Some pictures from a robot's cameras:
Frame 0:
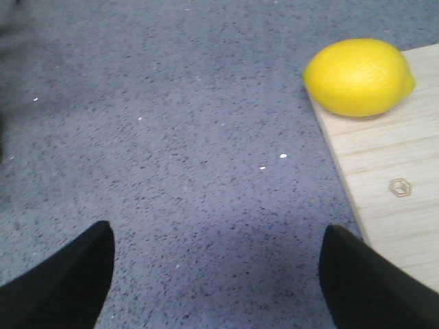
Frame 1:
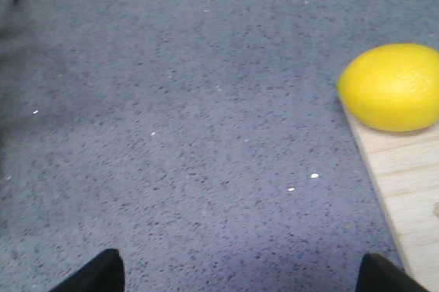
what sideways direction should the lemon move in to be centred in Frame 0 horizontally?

left

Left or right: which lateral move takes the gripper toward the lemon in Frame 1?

right

